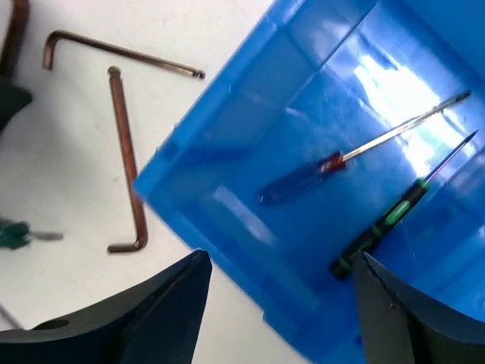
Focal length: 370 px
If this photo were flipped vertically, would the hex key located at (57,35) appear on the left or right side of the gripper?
Left.
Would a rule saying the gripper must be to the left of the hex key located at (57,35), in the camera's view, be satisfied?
No.
